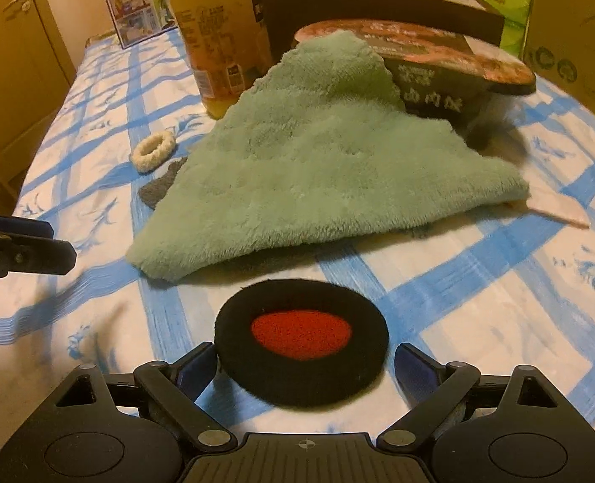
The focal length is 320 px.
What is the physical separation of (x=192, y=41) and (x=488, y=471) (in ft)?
1.13

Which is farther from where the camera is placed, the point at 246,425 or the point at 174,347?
the point at 174,347

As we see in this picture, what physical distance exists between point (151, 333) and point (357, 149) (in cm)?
17.3

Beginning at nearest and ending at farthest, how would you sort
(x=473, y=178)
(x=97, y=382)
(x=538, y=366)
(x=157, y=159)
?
(x=97, y=382) < (x=538, y=366) < (x=473, y=178) < (x=157, y=159)

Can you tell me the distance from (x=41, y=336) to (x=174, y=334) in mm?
124

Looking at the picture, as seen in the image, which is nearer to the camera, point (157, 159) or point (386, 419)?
point (386, 419)

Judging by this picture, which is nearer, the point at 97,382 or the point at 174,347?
the point at 97,382

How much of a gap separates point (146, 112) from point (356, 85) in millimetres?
293

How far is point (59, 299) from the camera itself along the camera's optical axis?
0.629 ft

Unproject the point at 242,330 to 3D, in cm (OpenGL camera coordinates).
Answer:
(-2.8, -4.5, -15.5)

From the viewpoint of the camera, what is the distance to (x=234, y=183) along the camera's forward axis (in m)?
0.19

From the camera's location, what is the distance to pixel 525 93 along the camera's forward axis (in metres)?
0.17

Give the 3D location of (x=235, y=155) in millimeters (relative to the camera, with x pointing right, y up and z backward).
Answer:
(-41, 57, -199)

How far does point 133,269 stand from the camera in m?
0.20

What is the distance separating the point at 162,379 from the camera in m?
0.09

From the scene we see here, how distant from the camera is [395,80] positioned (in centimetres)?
20.3

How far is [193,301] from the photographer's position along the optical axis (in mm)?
181

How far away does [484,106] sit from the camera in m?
0.19

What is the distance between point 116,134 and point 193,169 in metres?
0.23

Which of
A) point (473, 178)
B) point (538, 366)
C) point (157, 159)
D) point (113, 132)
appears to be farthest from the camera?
point (113, 132)

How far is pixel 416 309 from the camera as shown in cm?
16.4

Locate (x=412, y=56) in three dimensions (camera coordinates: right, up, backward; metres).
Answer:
(0.078, 0.133, -0.184)

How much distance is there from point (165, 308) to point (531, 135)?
1.246 feet
